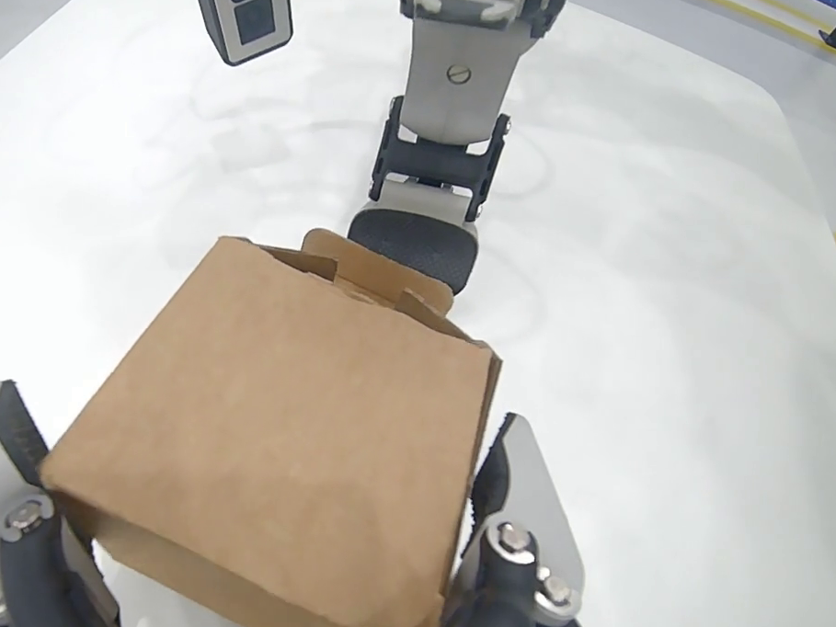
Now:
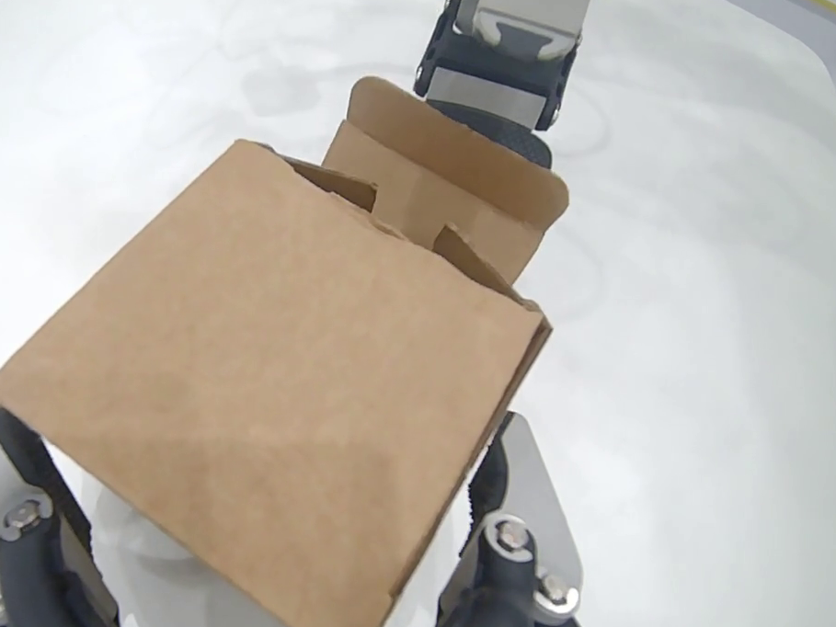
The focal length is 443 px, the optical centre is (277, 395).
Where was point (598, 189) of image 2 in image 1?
[540, 228]
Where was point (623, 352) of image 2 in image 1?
[566, 375]
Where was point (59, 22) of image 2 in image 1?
[50, 85]
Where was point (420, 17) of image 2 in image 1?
[380, 75]
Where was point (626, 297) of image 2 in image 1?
[569, 325]
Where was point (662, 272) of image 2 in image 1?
[602, 301]
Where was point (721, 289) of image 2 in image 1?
[658, 314]
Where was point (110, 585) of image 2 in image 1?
out of view
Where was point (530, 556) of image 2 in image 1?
on the gripper
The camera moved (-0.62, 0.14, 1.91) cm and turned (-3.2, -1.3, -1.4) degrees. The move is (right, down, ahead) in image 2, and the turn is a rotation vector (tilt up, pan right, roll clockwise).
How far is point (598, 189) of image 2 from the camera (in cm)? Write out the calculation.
In image 1: (540, 228)
Lens distortion: too large to triangulate
Depth by eye ≈ 22.7 cm
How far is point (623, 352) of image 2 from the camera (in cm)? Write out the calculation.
In image 1: (566, 375)
Lens distortion: too large to triangulate
Depth by eye ≈ 19.0 cm
